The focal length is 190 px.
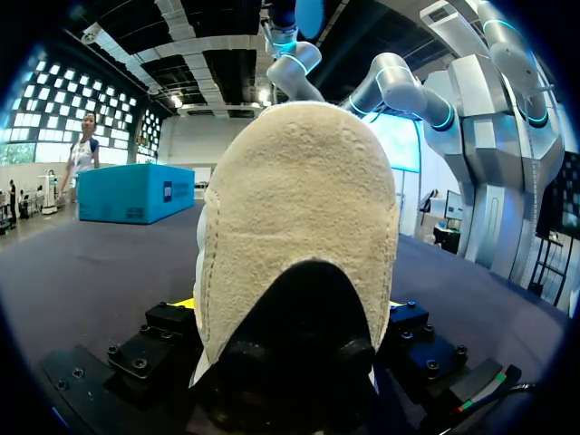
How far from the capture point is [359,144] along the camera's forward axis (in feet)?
0.18

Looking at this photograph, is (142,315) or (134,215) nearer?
(142,315)

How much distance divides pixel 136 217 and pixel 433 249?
66.5 cm

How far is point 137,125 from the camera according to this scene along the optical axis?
4.11m

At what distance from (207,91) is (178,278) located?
6.22 meters

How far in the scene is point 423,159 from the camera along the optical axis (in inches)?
100.55

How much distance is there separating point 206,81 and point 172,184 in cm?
525.2

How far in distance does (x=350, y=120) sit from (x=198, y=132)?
7.36m

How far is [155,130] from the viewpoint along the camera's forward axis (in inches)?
204.60

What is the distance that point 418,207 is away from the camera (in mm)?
2566

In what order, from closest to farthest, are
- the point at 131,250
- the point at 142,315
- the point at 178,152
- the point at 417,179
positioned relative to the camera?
1. the point at 142,315
2. the point at 131,250
3. the point at 417,179
4. the point at 178,152

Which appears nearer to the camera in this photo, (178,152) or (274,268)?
(274,268)

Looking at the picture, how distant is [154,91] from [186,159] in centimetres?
279.6

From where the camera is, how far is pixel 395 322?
61 mm

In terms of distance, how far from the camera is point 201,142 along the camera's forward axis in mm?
5942

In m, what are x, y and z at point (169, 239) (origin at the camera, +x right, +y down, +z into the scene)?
(-0.200, 0.030, 0.280)

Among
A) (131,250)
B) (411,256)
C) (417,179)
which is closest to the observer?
(131,250)

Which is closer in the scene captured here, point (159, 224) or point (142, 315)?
point (142, 315)

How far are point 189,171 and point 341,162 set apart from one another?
68.5cm

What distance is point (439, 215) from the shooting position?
2.17 m

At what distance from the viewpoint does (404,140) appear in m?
1.74

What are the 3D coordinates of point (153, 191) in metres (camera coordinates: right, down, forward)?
(-0.310, -0.070, 0.360)

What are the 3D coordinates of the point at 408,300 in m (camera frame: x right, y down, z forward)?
(0.120, 0.078, 0.152)
